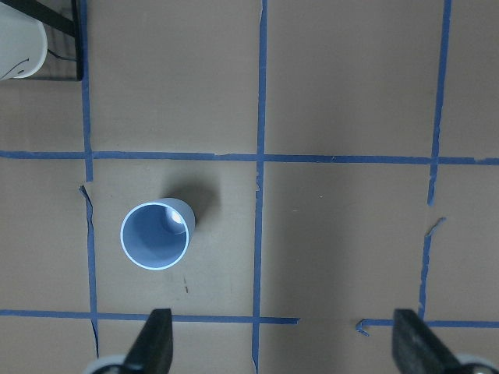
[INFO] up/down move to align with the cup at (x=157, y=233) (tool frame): Down by 0.04 m.
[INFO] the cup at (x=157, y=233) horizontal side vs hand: Left.
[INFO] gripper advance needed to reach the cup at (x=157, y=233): 0.34 m.
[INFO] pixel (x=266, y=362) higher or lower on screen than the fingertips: Lower.
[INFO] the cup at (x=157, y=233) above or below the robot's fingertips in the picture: Above.
